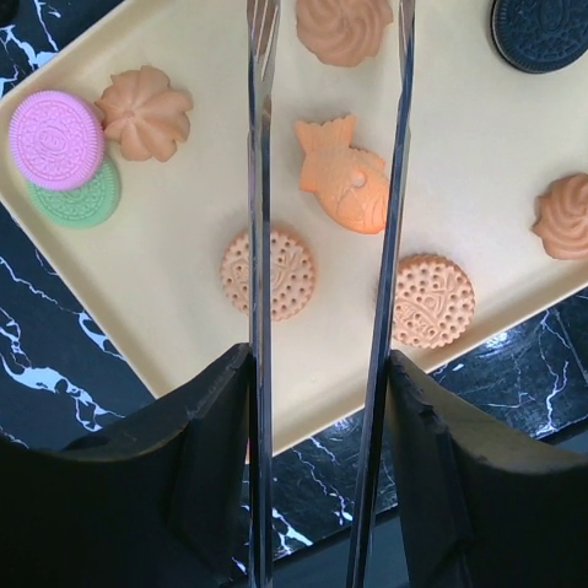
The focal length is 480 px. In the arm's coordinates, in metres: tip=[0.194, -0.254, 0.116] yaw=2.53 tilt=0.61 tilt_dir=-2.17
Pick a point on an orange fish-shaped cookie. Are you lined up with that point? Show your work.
Orange fish-shaped cookie: pixel (345, 183)
Going straight down, the gripper lands at: (324, 286)
Gap right in the image ≈ 0.009 m
Gap up in the image ≈ 0.053 m
Image right, in the arm's axes = (cos(yaw), sin(yaw)) = (cos(2.53), sin(2.53)) = (-0.819, 0.574)
Image up, in the arm's axes = (-sin(yaw), cos(yaw)) = (-0.574, -0.819)
Move = gap right * image right + gap up * image up = 0.009 * (-0.819, 0.574) + 0.053 * (-0.574, -0.819) = (-0.038, -0.038) m
New position = tip + move = (0.194, -0.254) + (-0.038, -0.038) = (0.156, -0.292) m
Distance to move = sqrt((-0.038)^2 + (-0.038)^2) = 0.054 m
Lined up (within 0.02 m)? 0.054 >= 0.02, so no
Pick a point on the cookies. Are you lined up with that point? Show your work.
Cookies: pixel (292, 276)
Going straight down, the gripper lands at: (324, 286)
Gap right in the image ≈ -0.016 m
Gap up in the image ≈ 0.007 m
Image right, in the arm's axes = (cos(yaw), sin(yaw)) = (cos(2.53), sin(2.53)) = (-0.819, 0.574)
Image up, in the arm's axes = (-sin(yaw), cos(yaw)) = (-0.574, -0.819)
Move = gap right * image right + gap up * image up = -0.016 * (-0.819, 0.574) + 0.007 * (-0.574, -0.819) = (0.009, -0.015) m
New position = tip + move = (0.194, -0.254) + (0.009, -0.015) = (0.203, -0.269) m
Distance to move = sqrt(0.009^2 + (-0.015)^2) = 0.017 m
Lined up (within 0.02 m)? 0.017 < 0.02, so yes
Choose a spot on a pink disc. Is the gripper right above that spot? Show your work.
Pink disc: pixel (55, 138)
Going straight down, the gripper lands at: (324, 286)
Gap right in the image ≈ -0.123 m
Gap up in the image ≈ 0.071 m
Image right, in the arm's axes = (cos(yaw), sin(yaw)) = (cos(2.53), sin(2.53)) = (-0.819, 0.574)
Image up, in the arm's axes = (-sin(yaw), cos(yaw)) = (-0.574, -0.819)
Move = gap right * image right + gap up * image up = -0.123 * (-0.819, 0.574) + 0.071 * (-0.574, -0.819) = (0.060, -0.129) m
New position = tip + move = (0.194, -0.254) + (0.060, -0.129) = (0.254, -0.383) m
Distance to move = sqrt(0.060^2 + (-0.129)^2) = 0.142 m
Lined up (within 0.02 m)? 0.142 >= 0.02, so no
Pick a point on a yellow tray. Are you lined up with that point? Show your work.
Yellow tray: pixel (484, 172)
Going straight down, the gripper lands at: (324, 286)
Gap right in the image ≈ 0.077 m
Gap up in the image ≈ 0.059 m
Image right, in the arm's axes = (cos(yaw), sin(yaw)) = (cos(2.53), sin(2.53)) = (-0.819, 0.574)
Image up, in the arm's axes = (-sin(yaw), cos(yaw)) = (-0.574, -0.819)
Move = gap right * image right + gap up * image up = 0.077 * (-0.819, 0.574) + 0.059 * (-0.574, -0.819) = (-0.097, -0.004) m
New position = tip + move = (0.194, -0.254) + (-0.097, -0.004) = (0.097, -0.258) m
Distance to move = sqrt((-0.097)^2 + (-0.004)^2) = 0.097 m
Lined up (within 0.02 m)? 0.097 >= 0.02, so no
